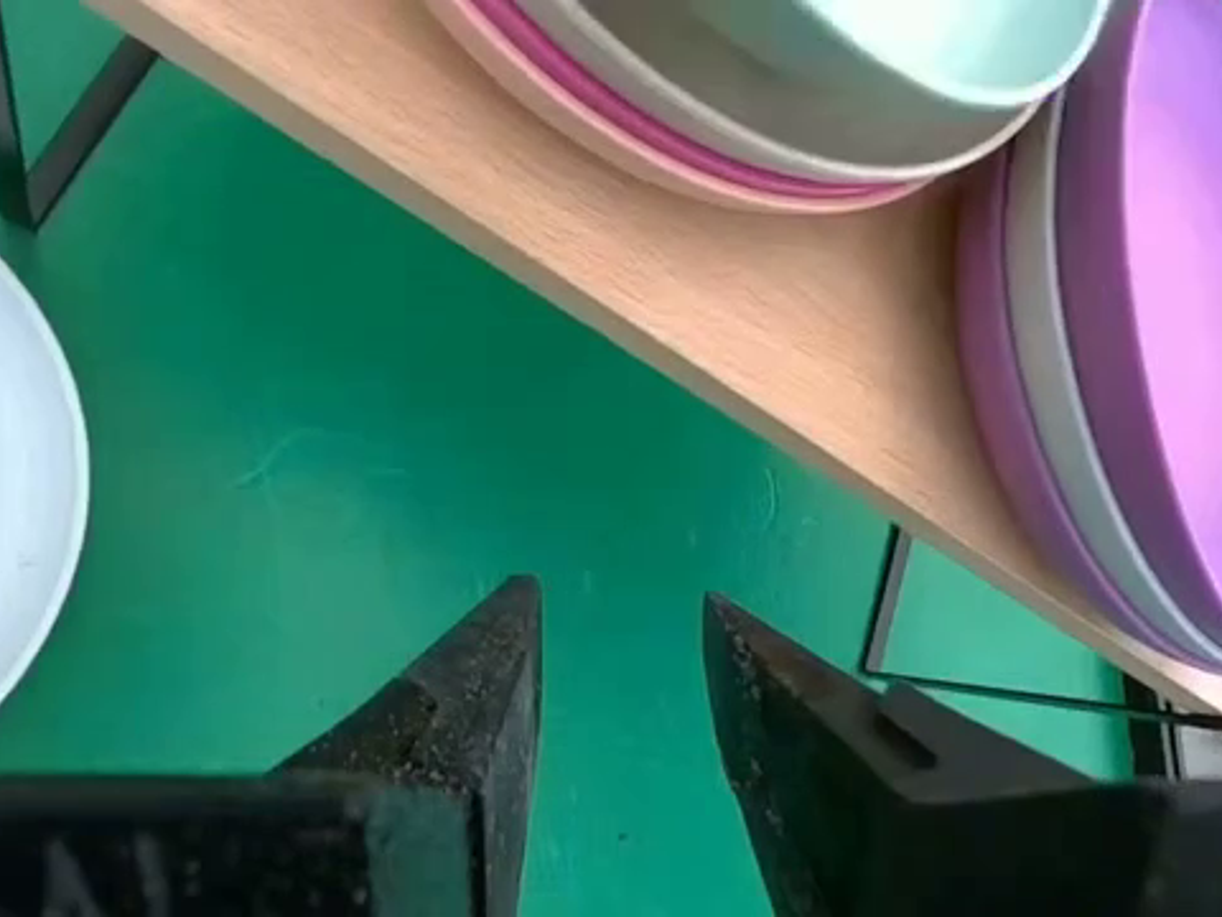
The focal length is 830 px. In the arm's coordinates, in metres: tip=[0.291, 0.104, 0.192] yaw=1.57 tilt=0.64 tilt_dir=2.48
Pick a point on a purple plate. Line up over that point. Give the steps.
Purple plate: pixel (1202, 115)
Where the gripper would land: (324, 586)
Gap right in the image ≈ 0.239 m
Gap up in the image ≈ 0.148 m
Image right, in the arm's axes = (cos(yaw), sin(yaw)) = (cos(1.57), sin(1.57)) = (0.001, 1.000)
Image up, in the arm's axes = (-sin(yaw), cos(yaw)) = (-1.000, 0.001)
Move = gap right · image right + gap up · image up = 0.239 · (0.001, 1.000) + 0.148 · (-1.000, 0.001) = (-0.148, 0.239) m
New position = tip + move = (0.291, 0.104) + (-0.148, 0.239) = (0.143, 0.343) m
Length of the move = √((-0.148)² + 0.239²) = 0.281 m
Lined up to begin with (within 0.02 m)? 0.281 ≥ 0.02, so no
